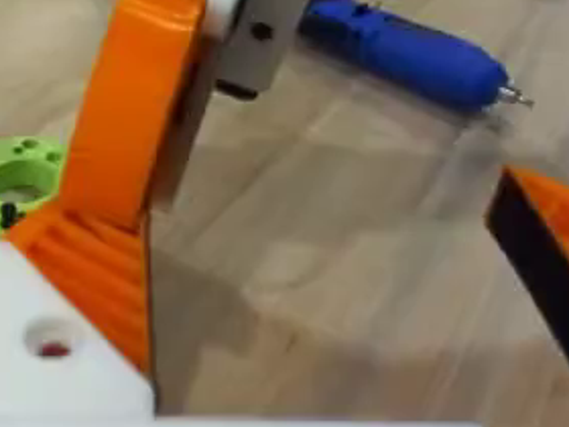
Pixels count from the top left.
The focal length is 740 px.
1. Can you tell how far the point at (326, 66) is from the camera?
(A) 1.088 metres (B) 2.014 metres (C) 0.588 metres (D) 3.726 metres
C
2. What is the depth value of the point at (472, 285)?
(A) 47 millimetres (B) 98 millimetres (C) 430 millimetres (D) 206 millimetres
C
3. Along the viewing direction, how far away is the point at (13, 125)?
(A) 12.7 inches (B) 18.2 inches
B
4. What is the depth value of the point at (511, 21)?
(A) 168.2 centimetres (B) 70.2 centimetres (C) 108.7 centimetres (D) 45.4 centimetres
B
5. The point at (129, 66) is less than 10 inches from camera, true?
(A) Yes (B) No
A
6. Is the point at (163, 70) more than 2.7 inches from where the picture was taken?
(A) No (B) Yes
B
